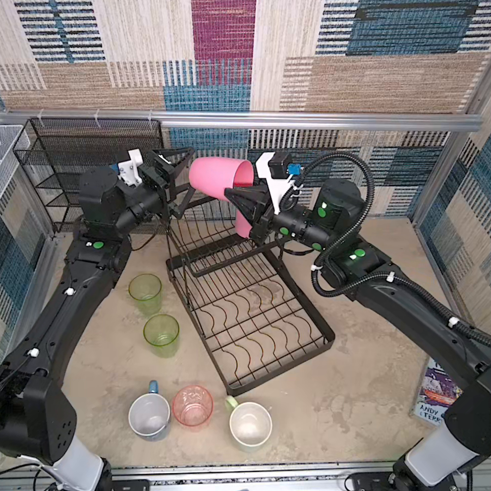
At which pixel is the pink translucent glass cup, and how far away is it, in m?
(193, 404), 0.862 m
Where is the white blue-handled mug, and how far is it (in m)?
(149, 413), 0.829 m
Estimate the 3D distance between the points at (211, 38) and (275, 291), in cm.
63.7
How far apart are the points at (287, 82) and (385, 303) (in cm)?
62.6
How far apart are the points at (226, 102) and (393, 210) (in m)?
0.676
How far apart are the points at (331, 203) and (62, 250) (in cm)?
91.1
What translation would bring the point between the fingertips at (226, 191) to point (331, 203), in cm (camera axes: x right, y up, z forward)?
14.5, -4.2, -13.7
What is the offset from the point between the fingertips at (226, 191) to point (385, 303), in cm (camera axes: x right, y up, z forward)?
21.9, -18.1, -13.7
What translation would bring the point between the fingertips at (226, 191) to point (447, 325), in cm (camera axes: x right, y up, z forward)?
27.6, -20.3, -18.9
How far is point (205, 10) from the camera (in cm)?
79.1
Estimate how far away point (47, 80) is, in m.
0.899
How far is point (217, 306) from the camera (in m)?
1.015
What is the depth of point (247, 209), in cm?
67.0
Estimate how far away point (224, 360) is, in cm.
92.3
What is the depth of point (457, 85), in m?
0.937
